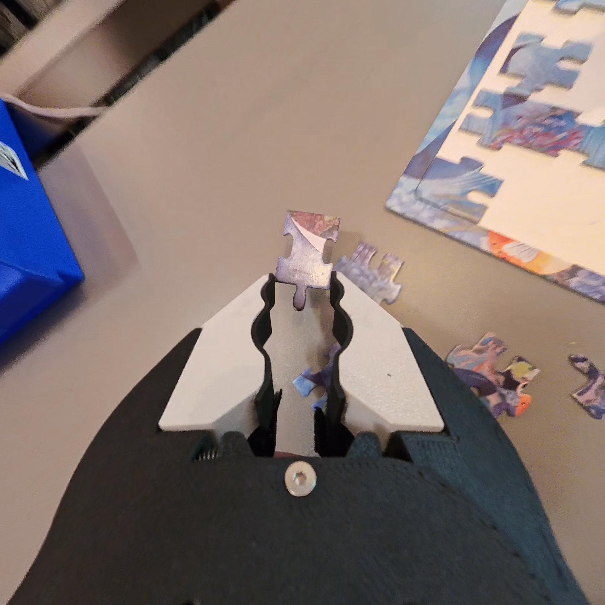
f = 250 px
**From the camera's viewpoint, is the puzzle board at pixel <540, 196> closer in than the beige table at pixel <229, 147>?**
yes

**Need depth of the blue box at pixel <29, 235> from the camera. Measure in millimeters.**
Relative to the camera, the blue box at pixel <29, 235> sits at a depth of 198 mm.

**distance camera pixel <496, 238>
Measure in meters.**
In camera coordinates, pixel <496, 238> has a depth of 0.165 m.

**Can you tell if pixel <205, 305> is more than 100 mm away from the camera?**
yes

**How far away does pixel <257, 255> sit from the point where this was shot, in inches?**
Measured from the camera, pixel <257, 255> is 7.8 in away.

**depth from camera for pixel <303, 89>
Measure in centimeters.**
Relative to the camera, pixel <303, 89> sits at a depth of 21.3 cm.

